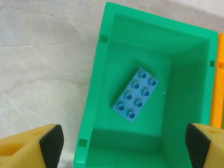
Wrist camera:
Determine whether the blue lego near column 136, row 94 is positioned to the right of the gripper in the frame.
yes
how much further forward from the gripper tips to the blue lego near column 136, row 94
9.9 centimetres forward.
